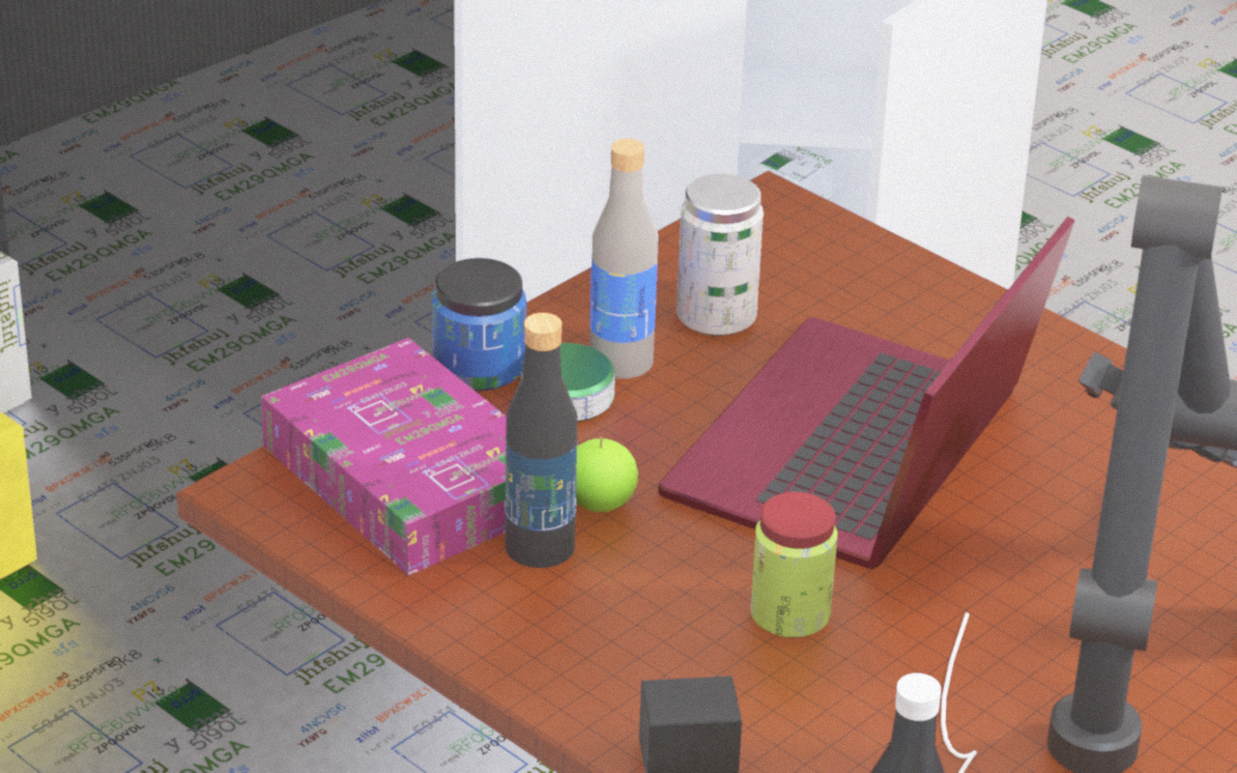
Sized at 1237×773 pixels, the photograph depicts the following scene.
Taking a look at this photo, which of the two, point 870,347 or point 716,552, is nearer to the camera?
point 716,552

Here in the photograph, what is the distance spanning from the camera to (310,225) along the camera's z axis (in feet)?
14.894

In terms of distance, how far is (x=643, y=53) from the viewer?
11.566ft

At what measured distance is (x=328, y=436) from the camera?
2.651 metres

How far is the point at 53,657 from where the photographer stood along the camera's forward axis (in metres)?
3.722

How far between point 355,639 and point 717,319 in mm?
1053

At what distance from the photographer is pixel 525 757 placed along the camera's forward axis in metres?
3.597

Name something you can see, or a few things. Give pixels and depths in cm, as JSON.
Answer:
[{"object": "box", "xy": [396, 452], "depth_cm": 263.4}, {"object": "laptop", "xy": [862, 420], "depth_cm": 276.4}]

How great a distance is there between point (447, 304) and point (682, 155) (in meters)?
0.890

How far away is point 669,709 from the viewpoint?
235.9cm

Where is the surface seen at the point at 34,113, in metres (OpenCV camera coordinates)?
(-0.902, -0.422, 4.721)

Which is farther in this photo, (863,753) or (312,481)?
(312,481)

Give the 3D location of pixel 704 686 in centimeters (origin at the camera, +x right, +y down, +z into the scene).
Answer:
(6.7, 23.4, 238.3)

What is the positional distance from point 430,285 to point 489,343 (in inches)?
65.11

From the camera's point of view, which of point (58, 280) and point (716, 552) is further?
point (58, 280)

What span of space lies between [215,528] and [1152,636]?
31.75 inches

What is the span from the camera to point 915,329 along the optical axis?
291.1 centimetres

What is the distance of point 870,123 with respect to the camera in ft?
11.859
